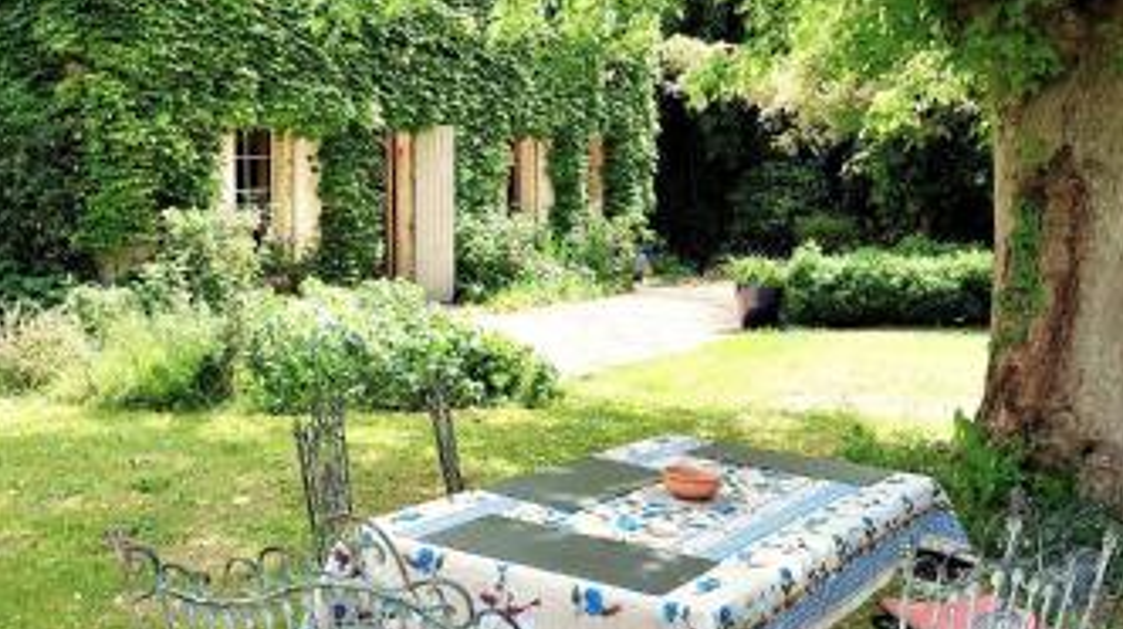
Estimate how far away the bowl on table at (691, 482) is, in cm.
416.4
